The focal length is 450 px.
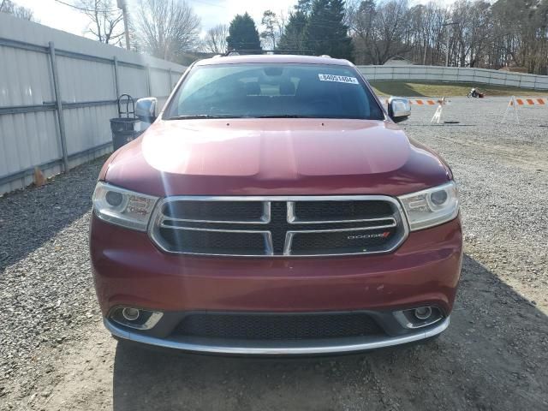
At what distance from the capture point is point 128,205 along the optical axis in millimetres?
2057

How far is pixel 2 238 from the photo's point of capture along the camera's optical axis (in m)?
4.56

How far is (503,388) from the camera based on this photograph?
228cm

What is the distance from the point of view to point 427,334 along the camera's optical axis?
2064mm

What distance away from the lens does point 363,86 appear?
3.61 metres

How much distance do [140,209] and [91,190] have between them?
17.1 ft

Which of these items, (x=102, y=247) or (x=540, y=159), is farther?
(x=540, y=159)

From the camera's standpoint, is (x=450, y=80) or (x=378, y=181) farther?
(x=450, y=80)

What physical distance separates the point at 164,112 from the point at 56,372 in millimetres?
1855

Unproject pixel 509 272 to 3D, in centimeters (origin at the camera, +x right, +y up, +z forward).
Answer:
(196, -56, 369)

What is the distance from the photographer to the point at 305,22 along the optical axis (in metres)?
62.4

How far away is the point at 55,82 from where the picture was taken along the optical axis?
25.5ft

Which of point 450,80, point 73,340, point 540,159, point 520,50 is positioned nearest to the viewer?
point 73,340

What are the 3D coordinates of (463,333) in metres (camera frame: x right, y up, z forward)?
(1.18, -0.80, 2.78)

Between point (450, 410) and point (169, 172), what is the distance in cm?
174

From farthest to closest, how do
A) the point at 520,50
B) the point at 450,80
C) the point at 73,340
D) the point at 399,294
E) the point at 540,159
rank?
the point at 520,50 → the point at 450,80 → the point at 540,159 → the point at 73,340 → the point at 399,294

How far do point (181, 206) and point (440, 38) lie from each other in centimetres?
8194

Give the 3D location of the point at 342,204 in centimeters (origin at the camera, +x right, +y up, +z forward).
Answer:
(31, 1, 200)

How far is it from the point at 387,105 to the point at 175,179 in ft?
9.03

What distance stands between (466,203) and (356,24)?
74.5 m

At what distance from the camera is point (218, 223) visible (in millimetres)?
1972

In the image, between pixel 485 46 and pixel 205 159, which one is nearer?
pixel 205 159

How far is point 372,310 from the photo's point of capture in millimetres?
1962
